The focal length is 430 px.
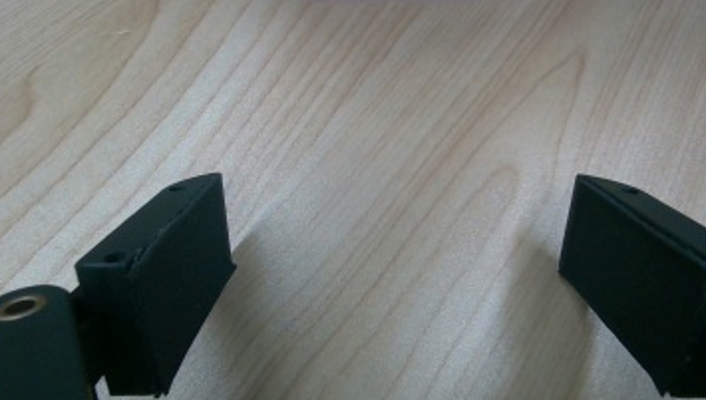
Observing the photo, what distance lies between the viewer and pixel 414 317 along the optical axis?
0.095 metres

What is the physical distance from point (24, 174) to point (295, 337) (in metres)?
0.084

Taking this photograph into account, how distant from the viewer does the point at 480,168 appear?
112 mm

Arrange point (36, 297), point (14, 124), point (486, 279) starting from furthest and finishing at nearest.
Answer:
1. point (14, 124)
2. point (486, 279)
3. point (36, 297)

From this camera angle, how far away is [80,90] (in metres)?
0.124

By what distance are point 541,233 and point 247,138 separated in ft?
0.260

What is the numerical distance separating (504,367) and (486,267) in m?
0.022

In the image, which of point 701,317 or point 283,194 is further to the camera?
point 283,194

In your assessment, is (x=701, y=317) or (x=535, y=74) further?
(x=535, y=74)

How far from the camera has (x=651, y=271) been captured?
2.75 inches

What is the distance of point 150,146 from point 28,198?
3.2 centimetres

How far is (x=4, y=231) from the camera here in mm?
106

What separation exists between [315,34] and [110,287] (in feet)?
0.321

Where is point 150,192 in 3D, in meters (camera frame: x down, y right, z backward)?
(-0.002, -0.052, -0.110)

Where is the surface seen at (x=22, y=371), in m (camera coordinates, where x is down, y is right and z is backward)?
(0.020, -0.038, -0.050)

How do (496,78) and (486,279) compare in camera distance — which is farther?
(496,78)

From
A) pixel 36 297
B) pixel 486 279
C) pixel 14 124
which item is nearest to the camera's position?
pixel 36 297

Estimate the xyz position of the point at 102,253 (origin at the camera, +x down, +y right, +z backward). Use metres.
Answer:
(0.008, -0.037, -0.063)

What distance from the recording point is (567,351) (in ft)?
0.300

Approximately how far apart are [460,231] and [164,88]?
9.2 centimetres

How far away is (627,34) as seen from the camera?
0.132 metres

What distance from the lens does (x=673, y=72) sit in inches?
4.92

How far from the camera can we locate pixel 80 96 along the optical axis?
12.3 centimetres
